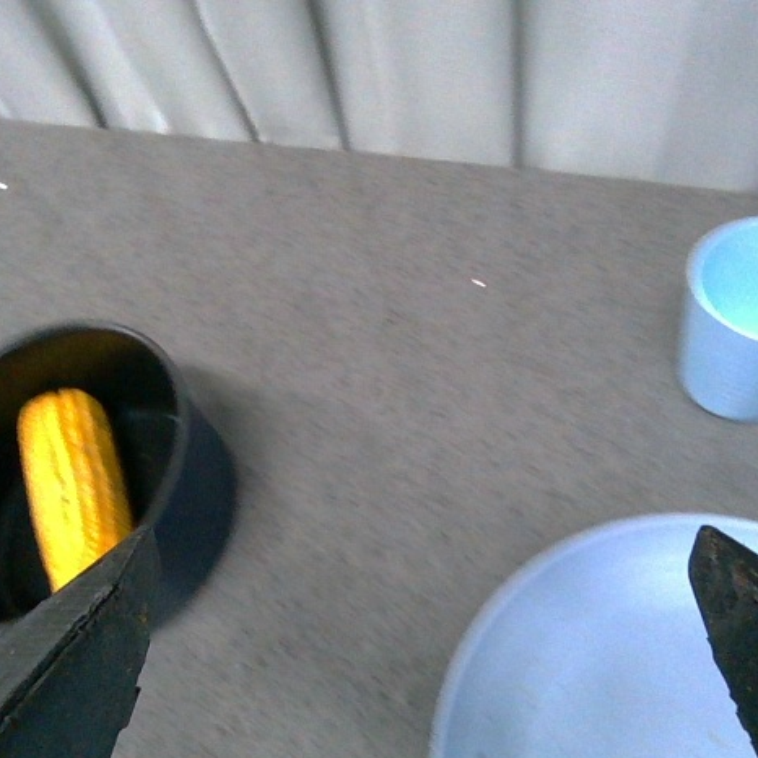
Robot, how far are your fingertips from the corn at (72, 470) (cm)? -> 30.1
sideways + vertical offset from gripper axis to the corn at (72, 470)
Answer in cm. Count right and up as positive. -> -16.4, -14.1
